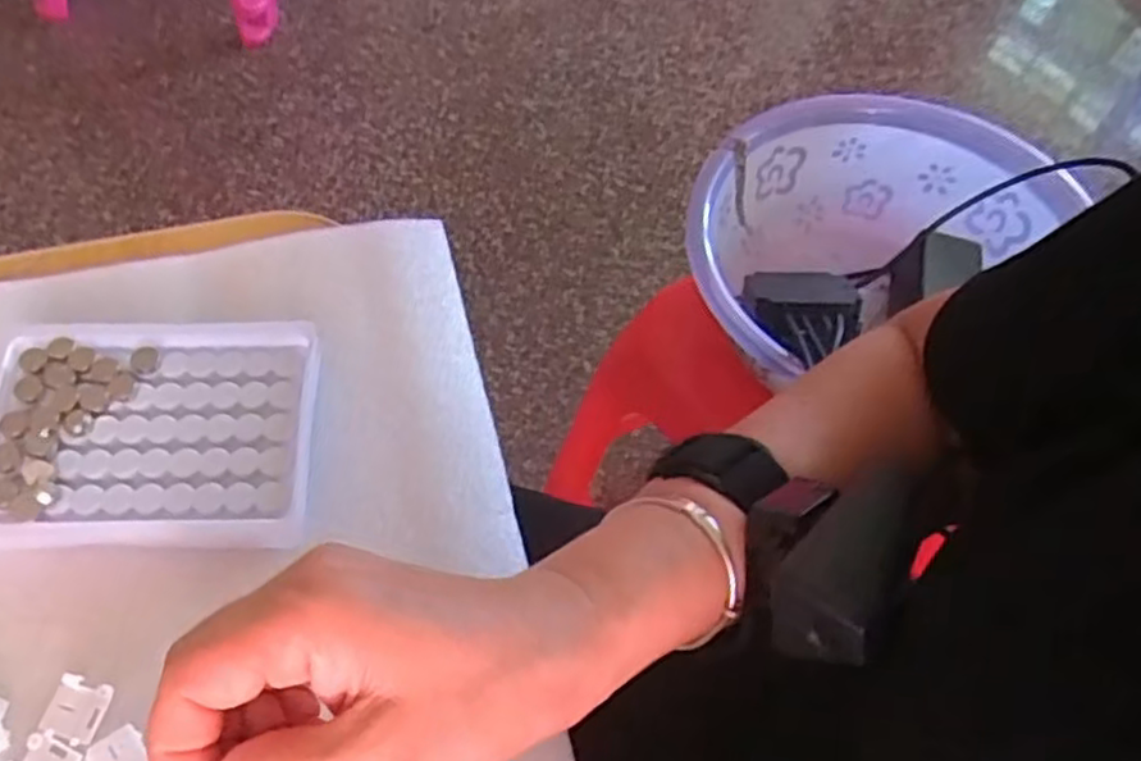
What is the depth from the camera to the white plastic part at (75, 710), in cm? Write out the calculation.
Edge pixels: (104, 684), (72, 747)
True size across the view ≈ 2.5 cm
Size in the image = √((104 - 72)² + (747 - 684)²) = 71 px
Focal length ≈ 860 px
Depth = focal length · true size / size in the image = 860 · 2.5 / 71 = 30.3 cm
